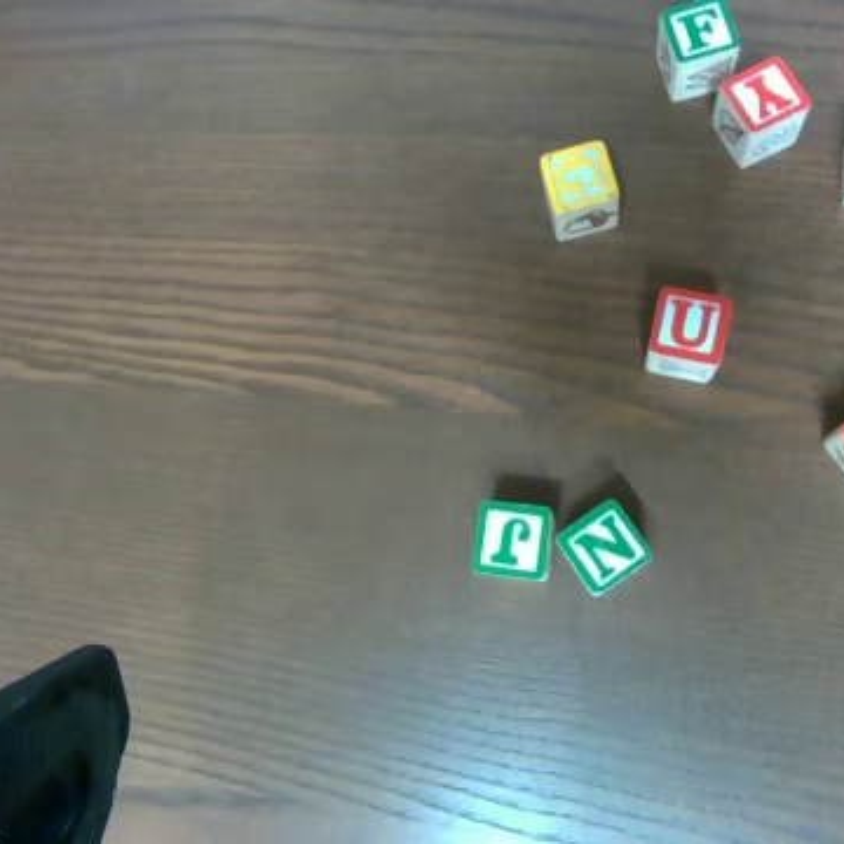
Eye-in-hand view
1.6 in: is the green-edged block at x=603, y=542 wider than that? Return a boolean.
Answer: False
I'd like the distance from the camera to the green-edged block at x=603, y=542.
Answer: 12.2 in
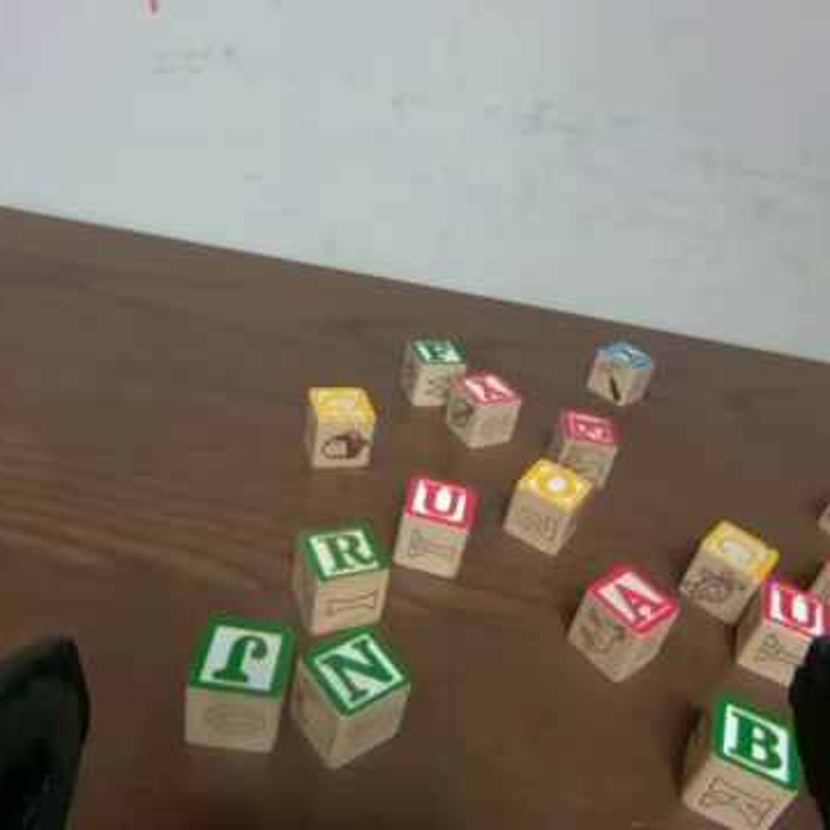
I'd like the distance from the camera to the green-edged block at x=240, y=665.
Answer: 9.7 in
